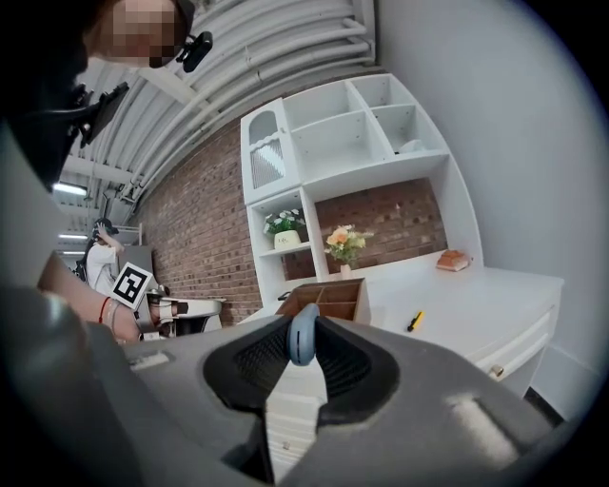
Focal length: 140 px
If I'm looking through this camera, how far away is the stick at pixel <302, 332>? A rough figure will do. 9 cm.
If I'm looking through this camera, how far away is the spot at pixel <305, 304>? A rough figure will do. 38 cm.
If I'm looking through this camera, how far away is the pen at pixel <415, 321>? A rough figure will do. 25 cm.
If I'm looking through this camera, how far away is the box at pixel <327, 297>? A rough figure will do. 35 cm.
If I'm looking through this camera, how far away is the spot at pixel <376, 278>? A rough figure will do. 70 cm.
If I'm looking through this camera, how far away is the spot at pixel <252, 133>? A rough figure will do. 68 cm.
